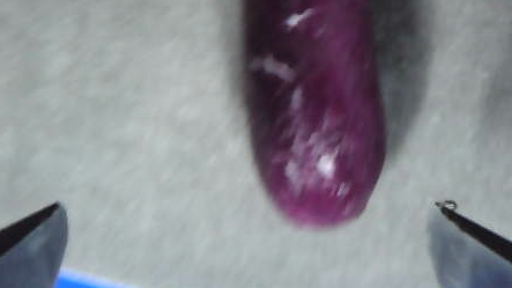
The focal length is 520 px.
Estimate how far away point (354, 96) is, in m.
0.140
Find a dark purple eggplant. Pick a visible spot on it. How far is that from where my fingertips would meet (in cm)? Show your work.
Where the fingertips would meet: at (252, 215), depth ≈ 13.4 cm
Dark purple eggplant: at (314, 102), depth ≈ 13.9 cm
Forward = object depth − fingertip depth = 13.9 − 13.4 = 0.5 cm
Right of the fingertips ≈ 1.7 cm
Down from the fingertips ≈ -2.9 cm
Distance = √(forward² + right² + down²) = √(0.5² + 1.7² + (-2.9)²) = 3.4 cm
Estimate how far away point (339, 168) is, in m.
0.142
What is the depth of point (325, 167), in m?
0.142
